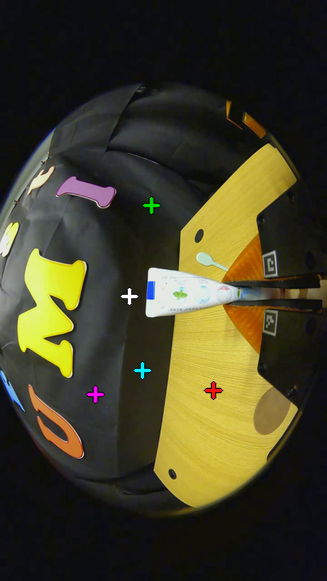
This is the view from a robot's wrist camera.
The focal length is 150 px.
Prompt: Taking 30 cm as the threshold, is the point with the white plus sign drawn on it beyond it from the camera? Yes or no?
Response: yes

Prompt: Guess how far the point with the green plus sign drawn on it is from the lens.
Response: 58.1 cm

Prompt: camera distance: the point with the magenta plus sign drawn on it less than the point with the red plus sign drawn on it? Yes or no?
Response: no

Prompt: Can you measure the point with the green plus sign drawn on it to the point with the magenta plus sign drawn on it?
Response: 77.0 cm

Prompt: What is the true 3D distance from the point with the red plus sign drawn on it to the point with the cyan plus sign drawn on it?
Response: 25.4 cm

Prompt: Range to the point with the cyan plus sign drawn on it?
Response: 40.5 cm

